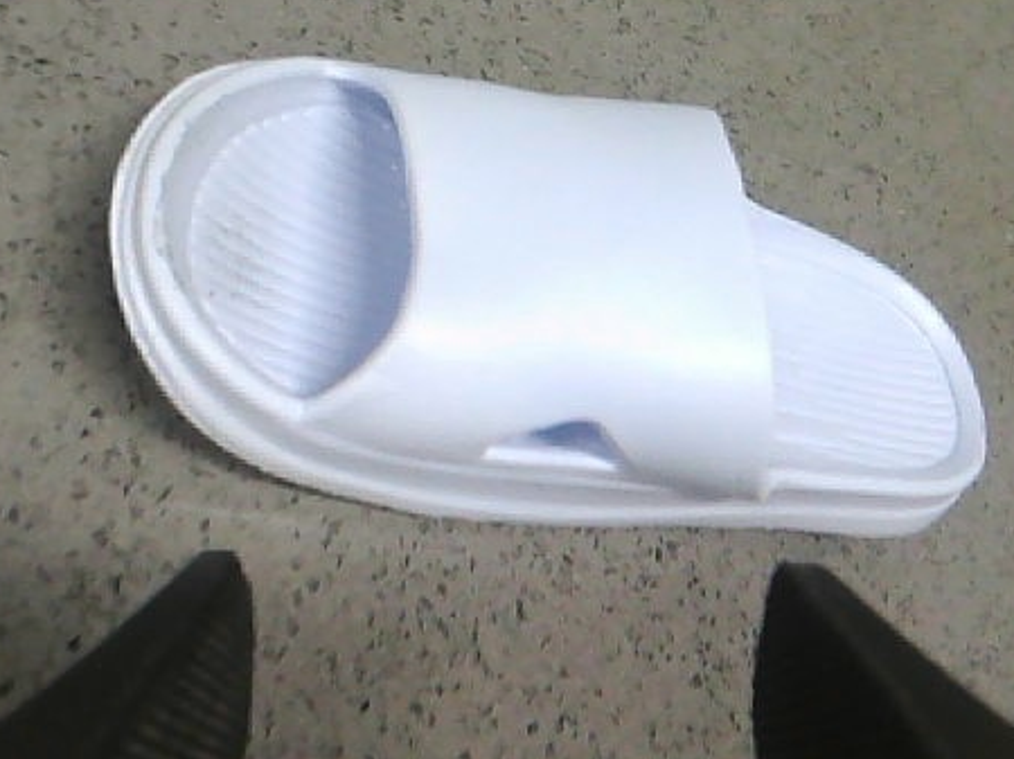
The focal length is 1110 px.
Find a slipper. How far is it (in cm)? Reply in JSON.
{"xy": [433, 296], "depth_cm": 20.2}
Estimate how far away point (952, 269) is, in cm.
39.3
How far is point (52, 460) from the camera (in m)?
0.196
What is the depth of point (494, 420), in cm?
20.8
